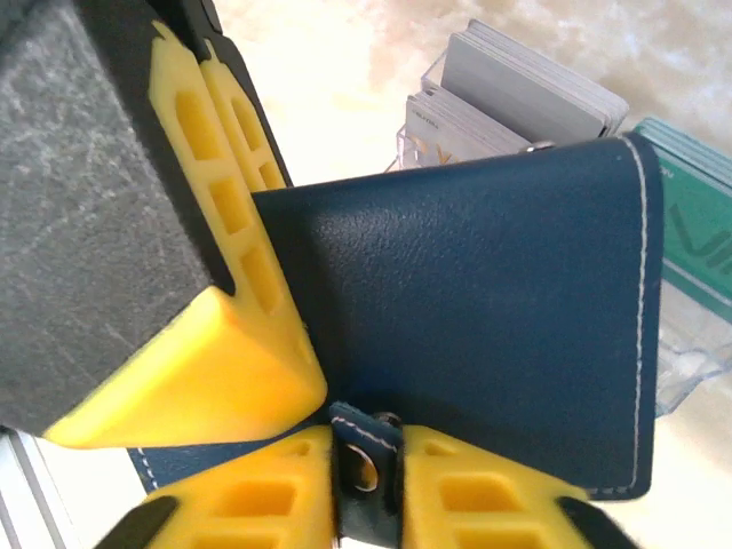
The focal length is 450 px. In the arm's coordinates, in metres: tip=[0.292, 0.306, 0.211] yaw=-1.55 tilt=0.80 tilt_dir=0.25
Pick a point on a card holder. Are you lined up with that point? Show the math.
Card holder: at (480, 343)
Going straight down, the gripper lands at: (369, 449)
Offset right in the picture ≈ 0.023 m
Offset up in the picture ≈ 0.019 m
Picture right, in the arm's axes = (cos(yaw), sin(yaw)) = (cos(-1.55), sin(-1.55)) = (0.021, -1.000)
Picture up, in the arm's axes = (-sin(yaw), cos(yaw)) = (1.000, 0.021)
Move = offset right × picture right + offset up × picture up = 0.023 × (0.021, -1.000) + 0.019 × (1.000, 0.021) = (0.019, -0.023) m
Target = tip + move = (0.292, 0.306) + (0.019, -0.023) = (0.311, 0.283) m
Length of the move = √(0.019² + (-0.023)²) = 0.030 m
Lined up (within 0.02 m)? 0.030 ≥ 0.02, so no
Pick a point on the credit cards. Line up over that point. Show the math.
Credit cards: at (526, 92)
Going straight down, the gripper lands at: (369, 449)
Offset right in the picture ≈ 0.056 m
Offset up in the picture ≈ 0.152 m
Picture right, in the arm's axes = (cos(yaw), sin(yaw)) = (cos(-1.55), sin(-1.55)) = (0.021, -1.000)
Picture up, in the arm's axes = (-sin(yaw), cos(yaw)) = (1.000, 0.021)
Move = offset right × picture right + offset up × picture up = 0.056 × (0.021, -1.000) + 0.152 × (1.000, 0.021) = (0.153, -0.053) m
Target = tip + move = (0.292, 0.306) + (0.153, -0.053) = (0.445, 0.253) m
Length of the move = √(0.153² + (-0.053)²) = 0.162 m
Already lined up (within 0.02 m)? 0.162 ≥ 0.02, so no
